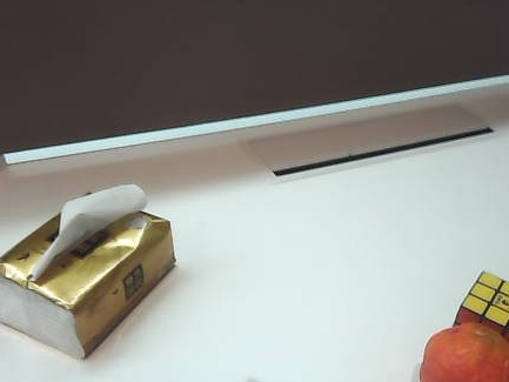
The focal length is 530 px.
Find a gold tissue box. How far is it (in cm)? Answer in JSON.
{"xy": [94, 282], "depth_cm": 43.6}
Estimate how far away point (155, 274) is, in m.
0.509
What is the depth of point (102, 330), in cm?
45.5
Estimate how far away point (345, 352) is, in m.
0.468
